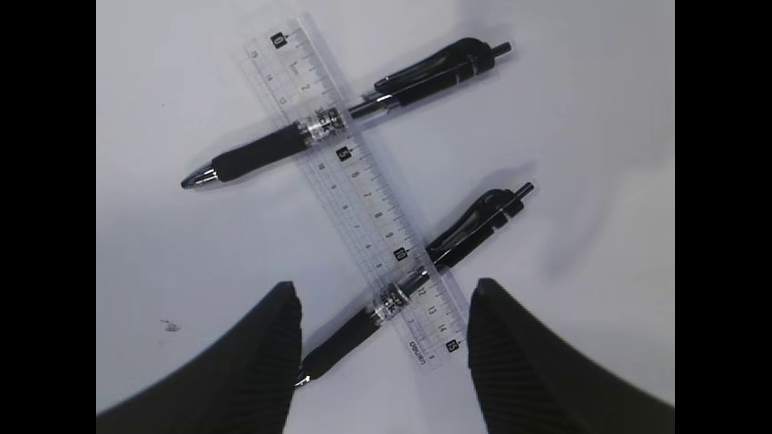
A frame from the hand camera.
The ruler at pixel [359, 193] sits 19 cm from the camera.
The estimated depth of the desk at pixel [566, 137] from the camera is 20 cm.
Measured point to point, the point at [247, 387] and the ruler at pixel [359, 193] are 12 cm apart.
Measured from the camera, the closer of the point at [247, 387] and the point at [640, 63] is the point at [247, 387].
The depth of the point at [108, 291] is 20 cm.
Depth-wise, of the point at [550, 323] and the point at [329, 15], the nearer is the point at [329, 15].
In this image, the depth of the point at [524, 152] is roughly 20 cm.
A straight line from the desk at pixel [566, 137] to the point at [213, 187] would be 16 cm long.
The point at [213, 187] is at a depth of 19 cm.
